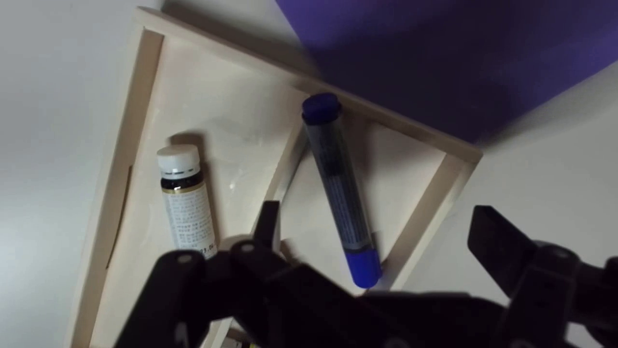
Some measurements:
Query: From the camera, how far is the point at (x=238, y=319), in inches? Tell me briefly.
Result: Estimated at 4.6 inches.
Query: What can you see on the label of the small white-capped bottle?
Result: The label is pale and covered in printed text, with a gold-coloured band near the top.
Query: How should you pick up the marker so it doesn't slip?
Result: Close the fingers across the middle of its barrel, square to its length, and grip it gently but firmly.
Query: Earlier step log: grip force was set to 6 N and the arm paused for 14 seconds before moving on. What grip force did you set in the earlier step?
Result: The grip force was set to 6 N.
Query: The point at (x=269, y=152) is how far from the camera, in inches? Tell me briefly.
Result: I'd say 8.2 inches.
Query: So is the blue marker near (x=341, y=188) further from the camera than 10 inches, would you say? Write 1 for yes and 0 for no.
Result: 0
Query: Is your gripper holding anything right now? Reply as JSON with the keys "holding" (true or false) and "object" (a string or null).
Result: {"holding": false, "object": null}
